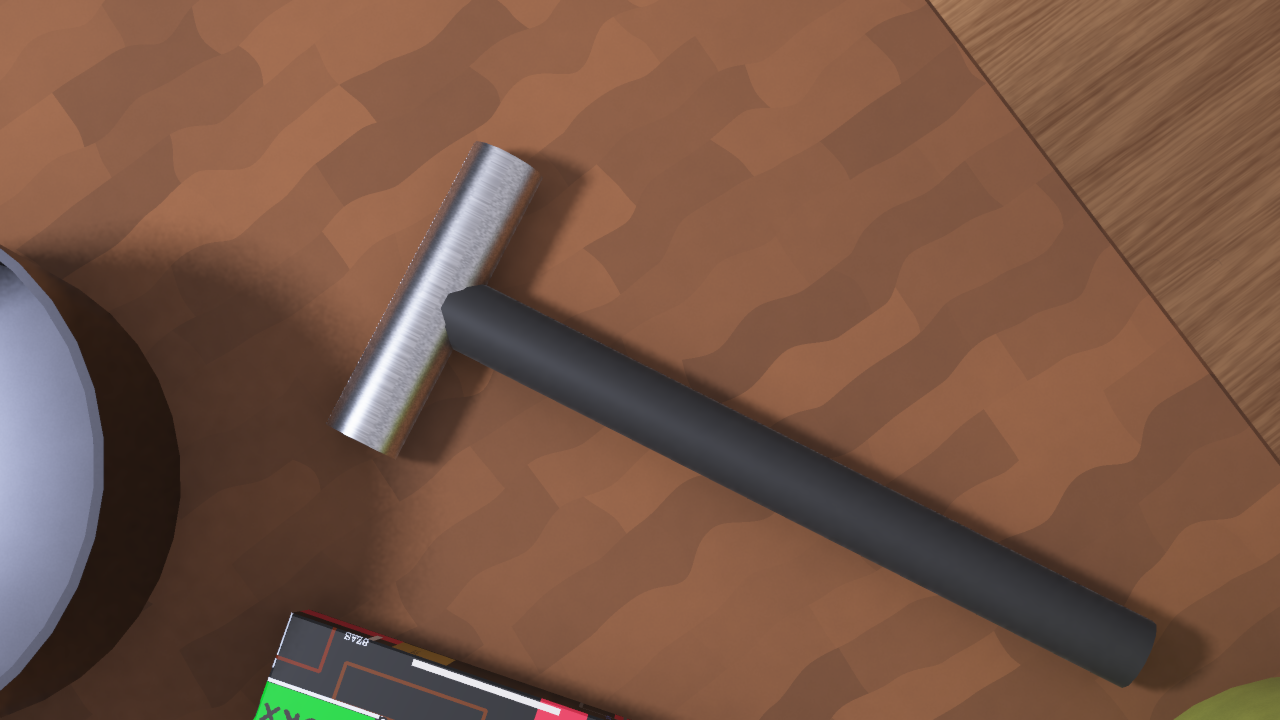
- depth reading for the hammer at (x=691, y=429): 574 millimeters
- distance camera to the surface at (x=1068, y=235): 607 millimeters
- 3D distance between the surface at (x=594, y=389) and the hammer at (x=691, y=429): 35 millimeters
- more remote of the surface at (x=1169, y=295) and the surface at (x=87, y=445): the surface at (x=1169, y=295)
- camera depth of the surface at (x=594, y=389): 575 millimeters
- the surface at (x=409, y=330) range from camera: 576 millimeters
- spatial distance the surface at (x=27, y=594) to the surface at (x=1169, y=295): 1133 millimeters
